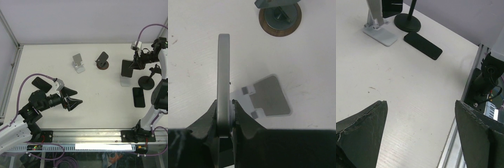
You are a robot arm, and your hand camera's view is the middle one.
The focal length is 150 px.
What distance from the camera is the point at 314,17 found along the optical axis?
363mm

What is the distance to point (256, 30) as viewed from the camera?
0.351 m

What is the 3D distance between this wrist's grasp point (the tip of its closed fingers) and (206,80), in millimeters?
206

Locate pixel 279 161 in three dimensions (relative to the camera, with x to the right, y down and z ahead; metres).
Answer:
(0.005, 0.016, 0.031)

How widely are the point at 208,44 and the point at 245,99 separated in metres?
0.155

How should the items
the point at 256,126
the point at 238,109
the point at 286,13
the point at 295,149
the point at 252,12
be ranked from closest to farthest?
the point at 295,149, the point at 256,126, the point at 238,109, the point at 286,13, the point at 252,12

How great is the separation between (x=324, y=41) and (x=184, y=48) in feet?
1.038

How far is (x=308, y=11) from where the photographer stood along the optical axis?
0.363 m

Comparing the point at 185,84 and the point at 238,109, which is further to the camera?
the point at 185,84

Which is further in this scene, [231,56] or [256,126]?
[231,56]

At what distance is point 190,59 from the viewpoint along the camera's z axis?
1.101ft

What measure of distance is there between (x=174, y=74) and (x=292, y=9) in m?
0.297

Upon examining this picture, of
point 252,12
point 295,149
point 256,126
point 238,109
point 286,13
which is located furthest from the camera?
point 252,12

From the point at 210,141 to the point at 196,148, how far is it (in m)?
0.014

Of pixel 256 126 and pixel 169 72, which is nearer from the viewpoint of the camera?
pixel 256 126

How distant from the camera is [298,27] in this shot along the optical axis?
359 mm

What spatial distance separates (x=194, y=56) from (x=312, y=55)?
264 mm

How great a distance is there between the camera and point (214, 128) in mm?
82

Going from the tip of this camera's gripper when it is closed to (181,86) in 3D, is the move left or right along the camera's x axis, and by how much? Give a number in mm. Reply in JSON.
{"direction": "left", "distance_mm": 137}

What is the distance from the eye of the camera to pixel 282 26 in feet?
1.128

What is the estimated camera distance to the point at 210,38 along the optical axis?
342 mm

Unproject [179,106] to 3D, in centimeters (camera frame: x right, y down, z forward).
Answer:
(-16.7, 5.2, 32.7)

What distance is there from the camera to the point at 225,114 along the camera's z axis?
93 mm

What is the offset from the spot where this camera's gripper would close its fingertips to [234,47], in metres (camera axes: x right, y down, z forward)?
(-0.017, -0.102, 0.198)

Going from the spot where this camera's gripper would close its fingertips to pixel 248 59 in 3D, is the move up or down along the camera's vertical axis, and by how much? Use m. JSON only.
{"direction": "up", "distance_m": 0.073}

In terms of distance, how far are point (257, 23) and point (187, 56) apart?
7.04 inches

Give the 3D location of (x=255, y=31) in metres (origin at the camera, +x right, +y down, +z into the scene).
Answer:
(0.008, -0.121, 0.351)
